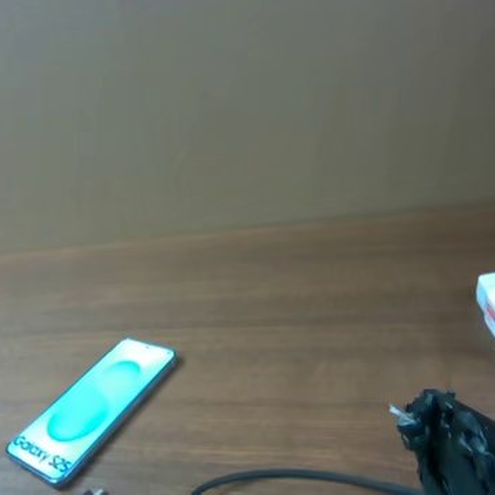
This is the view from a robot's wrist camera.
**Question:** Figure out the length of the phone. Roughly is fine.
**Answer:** 0.14 meters

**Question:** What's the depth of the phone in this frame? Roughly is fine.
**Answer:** 0.33 meters

